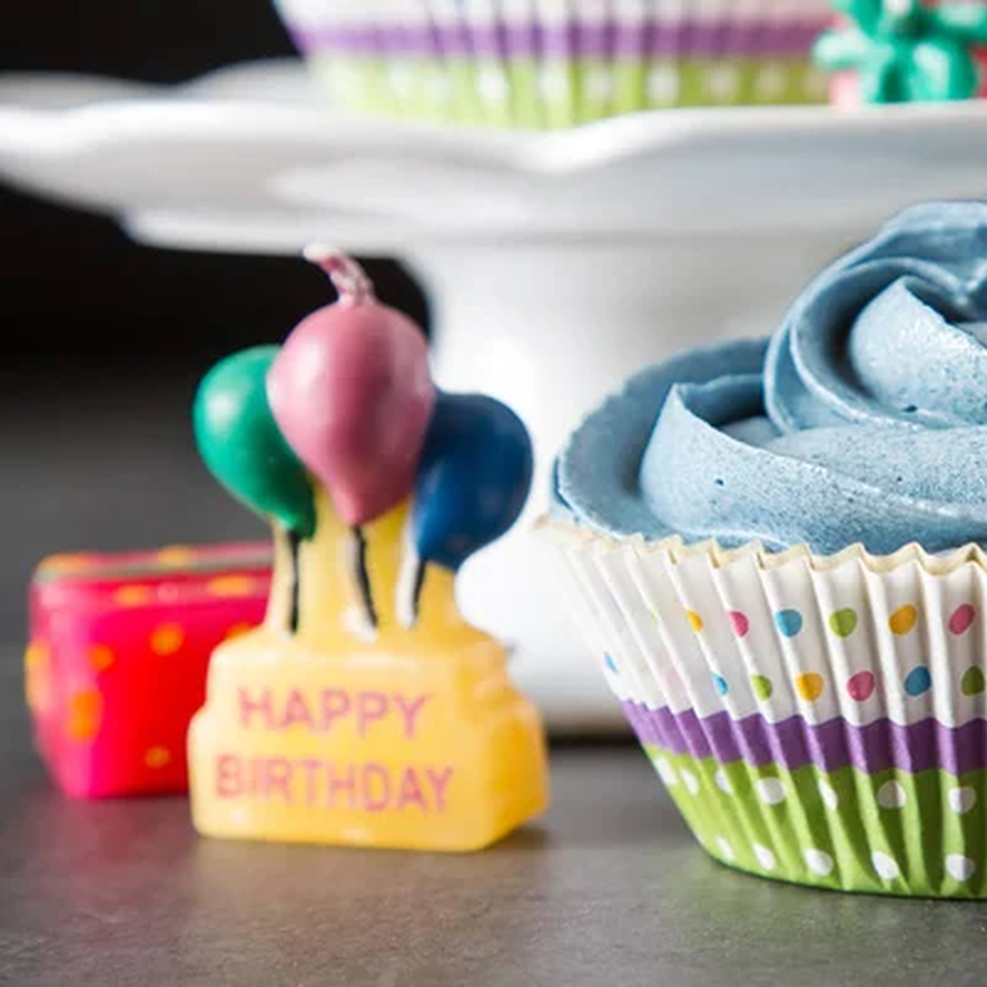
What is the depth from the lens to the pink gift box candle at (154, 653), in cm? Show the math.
Edge pixels: (146, 549), (146, 796)
True size across the line of sight ~ 2.3 cm
Size in pixels = 796 - 549 = 247 px
Focal length ~ 3950 px
Distance from the camera = focal length * true size / size in pixels = 3950 * 2.3 / 247 = 36.8 cm
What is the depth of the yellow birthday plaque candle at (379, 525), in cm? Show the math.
Edge pixels: (345, 252), (334, 846)
True size across the line of sight ~ 5.3 cm
Size in pixels = sqrt((345 - 334)**2 + (846 - 252)**2) = 594 px
Distance from the camera = focal length * true size / size in pixels = 3950 * 5.3 / 594 = 35.2 cm
